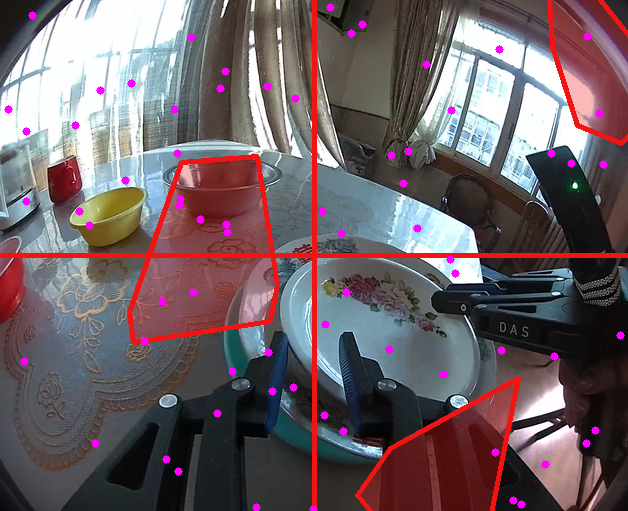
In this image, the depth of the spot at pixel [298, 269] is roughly 18.4 cm.
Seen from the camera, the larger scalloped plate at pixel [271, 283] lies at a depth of 17.0 cm.
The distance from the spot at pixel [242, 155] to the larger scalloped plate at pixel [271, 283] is 58.3 cm.
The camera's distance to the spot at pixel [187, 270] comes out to 21.6 cm.
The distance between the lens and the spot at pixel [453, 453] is 4.6 cm.
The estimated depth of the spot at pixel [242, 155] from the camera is 60.9 cm.
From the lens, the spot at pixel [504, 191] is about 154.8 cm away.
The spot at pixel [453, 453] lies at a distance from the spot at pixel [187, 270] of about 24.2 cm.
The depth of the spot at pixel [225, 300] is 19.8 cm.
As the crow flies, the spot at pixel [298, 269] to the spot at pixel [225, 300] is 7.0 cm.
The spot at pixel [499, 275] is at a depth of 109.9 cm.
